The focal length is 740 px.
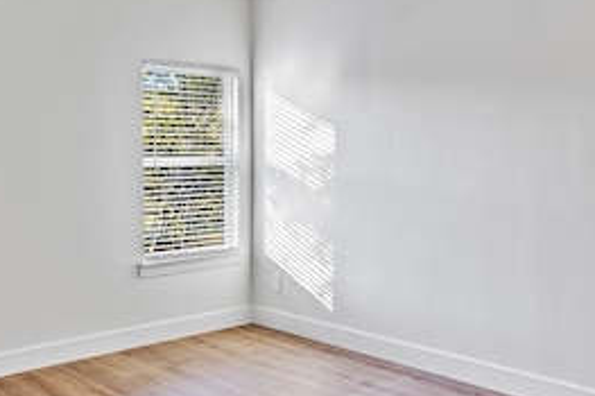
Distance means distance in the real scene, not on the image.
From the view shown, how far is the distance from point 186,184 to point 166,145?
0.33m

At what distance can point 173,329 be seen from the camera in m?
5.17

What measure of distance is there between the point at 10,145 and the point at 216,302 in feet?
6.31

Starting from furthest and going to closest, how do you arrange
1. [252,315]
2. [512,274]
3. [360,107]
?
[252,315] → [360,107] → [512,274]

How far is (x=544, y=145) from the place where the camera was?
3894 millimetres

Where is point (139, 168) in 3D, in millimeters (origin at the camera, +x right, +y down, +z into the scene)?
(-1071, -205, 4928)

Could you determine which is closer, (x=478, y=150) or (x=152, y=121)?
(x=478, y=150)

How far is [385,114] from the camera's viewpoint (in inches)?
183

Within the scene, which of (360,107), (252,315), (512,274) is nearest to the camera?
(512,274)

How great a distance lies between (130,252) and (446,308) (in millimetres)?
2059

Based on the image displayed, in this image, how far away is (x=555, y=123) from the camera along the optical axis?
384 centimetres

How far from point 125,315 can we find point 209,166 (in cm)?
122

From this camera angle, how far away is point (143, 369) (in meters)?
4.48

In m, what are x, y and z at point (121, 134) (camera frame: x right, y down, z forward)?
(-1.17, -0.42, 4.80)

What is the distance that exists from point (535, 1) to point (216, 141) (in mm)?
2515

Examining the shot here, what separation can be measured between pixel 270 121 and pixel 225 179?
559 mm

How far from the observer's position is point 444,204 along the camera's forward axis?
14.3 feet

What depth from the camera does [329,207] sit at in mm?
5026

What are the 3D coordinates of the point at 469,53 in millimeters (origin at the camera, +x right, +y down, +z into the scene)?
(968, -828, 4199)

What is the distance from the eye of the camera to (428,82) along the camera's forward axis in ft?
14.4

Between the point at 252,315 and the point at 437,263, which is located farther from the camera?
the point at 252,315

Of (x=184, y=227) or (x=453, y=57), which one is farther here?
(x=184, y=227)

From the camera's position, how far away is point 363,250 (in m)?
4.82
